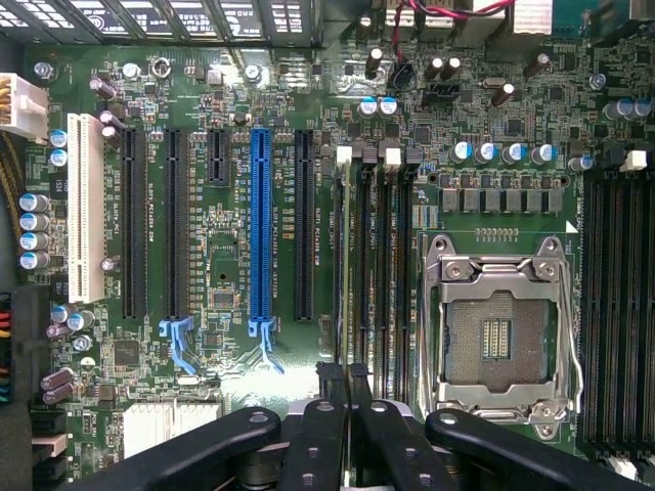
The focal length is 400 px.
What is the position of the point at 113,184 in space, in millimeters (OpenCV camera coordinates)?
(-104, -32, 195)

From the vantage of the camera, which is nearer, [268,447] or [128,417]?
[268,447]

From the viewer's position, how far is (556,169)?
0.20 metres

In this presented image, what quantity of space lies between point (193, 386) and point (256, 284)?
6.1 cm

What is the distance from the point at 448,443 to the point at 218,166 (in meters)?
0.15

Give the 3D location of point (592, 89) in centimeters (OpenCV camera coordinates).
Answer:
(13.4, -8.1, 20.1)

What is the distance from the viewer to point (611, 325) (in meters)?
0.20

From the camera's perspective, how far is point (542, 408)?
0.20 metres

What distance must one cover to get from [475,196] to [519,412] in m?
0.11

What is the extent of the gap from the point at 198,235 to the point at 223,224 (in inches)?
0.54

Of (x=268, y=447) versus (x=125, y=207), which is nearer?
(x=268, y=447)

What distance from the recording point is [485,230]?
0.658 feet

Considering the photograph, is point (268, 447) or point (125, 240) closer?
point (268, 447)

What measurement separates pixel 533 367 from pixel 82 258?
22.3 cm

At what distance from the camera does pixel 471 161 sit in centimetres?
20.0

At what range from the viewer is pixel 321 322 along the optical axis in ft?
0.66

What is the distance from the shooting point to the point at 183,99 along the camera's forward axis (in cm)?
19.6

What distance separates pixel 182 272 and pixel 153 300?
0.067ft

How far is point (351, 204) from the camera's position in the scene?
0.20m

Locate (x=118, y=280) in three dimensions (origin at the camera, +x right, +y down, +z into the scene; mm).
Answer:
(-102, 15, 197)

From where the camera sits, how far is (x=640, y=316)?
0.661ft
